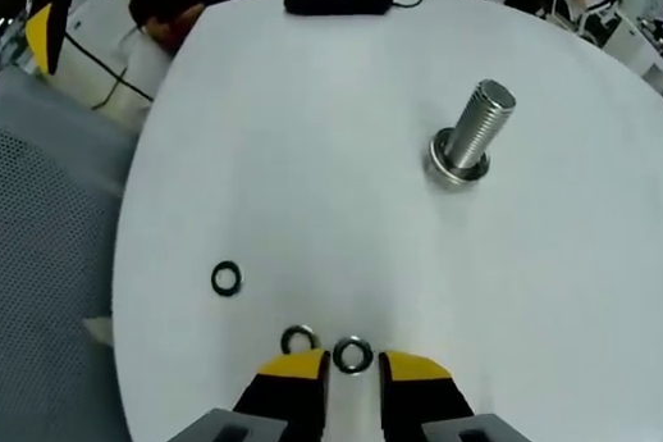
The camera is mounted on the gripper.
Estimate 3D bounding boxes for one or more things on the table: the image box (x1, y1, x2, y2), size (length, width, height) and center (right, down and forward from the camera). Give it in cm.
silver metal bolt: [426, 79, 516, 190], [3.3, 2.6, 6.7], [6.5, -3.7, 11.8] cm

